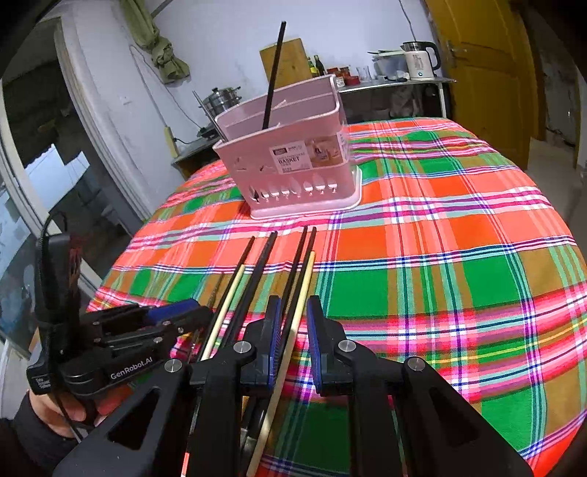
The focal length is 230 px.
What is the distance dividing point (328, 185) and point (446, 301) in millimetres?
165

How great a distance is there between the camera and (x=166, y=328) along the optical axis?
14.1 centimetres

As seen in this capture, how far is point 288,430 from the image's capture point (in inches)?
4.22

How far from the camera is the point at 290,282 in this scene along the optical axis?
0.638ft

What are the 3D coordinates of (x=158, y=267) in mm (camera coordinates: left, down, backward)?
(198, 31, -294)

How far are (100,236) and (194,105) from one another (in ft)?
7.126

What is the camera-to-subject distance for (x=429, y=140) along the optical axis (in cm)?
29.2

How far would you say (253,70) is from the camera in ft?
4.119

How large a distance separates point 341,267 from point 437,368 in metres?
0.113

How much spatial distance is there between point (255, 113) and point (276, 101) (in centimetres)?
3.5

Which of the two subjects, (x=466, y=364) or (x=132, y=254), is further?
(x=132, y=254)

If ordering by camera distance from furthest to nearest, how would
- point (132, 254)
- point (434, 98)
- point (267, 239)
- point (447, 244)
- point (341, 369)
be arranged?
point (434, 98) → point (132, 254) → point (267, 239) → point (447, 244) → point (341, 369)

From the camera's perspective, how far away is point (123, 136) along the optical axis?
37.26 inches

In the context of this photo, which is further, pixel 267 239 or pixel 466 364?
pixel 267 239

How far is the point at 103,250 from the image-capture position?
2256mm

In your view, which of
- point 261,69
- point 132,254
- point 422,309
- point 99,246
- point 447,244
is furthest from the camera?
point 99,246

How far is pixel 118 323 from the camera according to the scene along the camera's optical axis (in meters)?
0.150

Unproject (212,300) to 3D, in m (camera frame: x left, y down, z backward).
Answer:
(0.080, 0.054, -0.213)

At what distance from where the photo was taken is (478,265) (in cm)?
13.2

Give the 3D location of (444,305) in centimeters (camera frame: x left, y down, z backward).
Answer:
(-10.6, 4.1, -12.7)

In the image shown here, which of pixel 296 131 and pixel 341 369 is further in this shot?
pixel 296 131

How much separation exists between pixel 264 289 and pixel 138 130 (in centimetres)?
147.0

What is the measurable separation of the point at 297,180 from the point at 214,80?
5.631ft
